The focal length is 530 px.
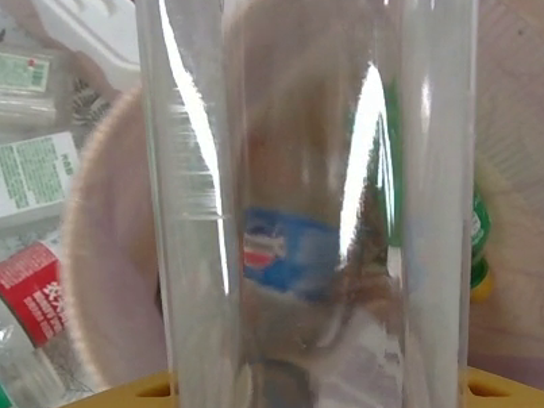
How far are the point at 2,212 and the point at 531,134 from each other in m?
0.350

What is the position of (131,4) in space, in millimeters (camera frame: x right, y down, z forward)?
(-106, -151, 410)

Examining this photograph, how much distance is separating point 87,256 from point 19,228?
293 millimetres

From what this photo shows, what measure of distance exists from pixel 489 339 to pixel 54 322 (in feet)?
0.941

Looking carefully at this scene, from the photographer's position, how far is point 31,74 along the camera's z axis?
402mm

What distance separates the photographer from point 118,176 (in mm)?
159

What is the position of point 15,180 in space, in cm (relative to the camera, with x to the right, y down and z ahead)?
(-18.3, -1.7, 39.7)

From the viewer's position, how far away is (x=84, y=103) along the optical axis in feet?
1.421

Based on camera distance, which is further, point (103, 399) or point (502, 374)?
point (502, 374)

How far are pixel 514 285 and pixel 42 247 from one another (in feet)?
1.025

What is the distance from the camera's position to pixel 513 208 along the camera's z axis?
31.3 centimetres

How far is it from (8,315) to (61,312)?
1.20 inches

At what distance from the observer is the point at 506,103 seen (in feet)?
0.897

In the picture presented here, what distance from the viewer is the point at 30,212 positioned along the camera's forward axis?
1.294ft

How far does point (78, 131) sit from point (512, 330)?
1.125 feet

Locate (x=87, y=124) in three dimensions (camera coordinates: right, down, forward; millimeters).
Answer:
(-144, -62, 429)

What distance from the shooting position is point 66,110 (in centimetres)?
41.8

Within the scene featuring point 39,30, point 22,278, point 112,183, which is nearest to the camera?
point 112,183

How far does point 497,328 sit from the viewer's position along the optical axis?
0.344 m

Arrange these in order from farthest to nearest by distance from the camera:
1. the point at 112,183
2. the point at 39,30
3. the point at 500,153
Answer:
the point at 39,30 → the point at 500,153 → the point at 112,183

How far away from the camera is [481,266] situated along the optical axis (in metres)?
0.347

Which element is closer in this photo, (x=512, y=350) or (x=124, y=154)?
(x=124, y=154)
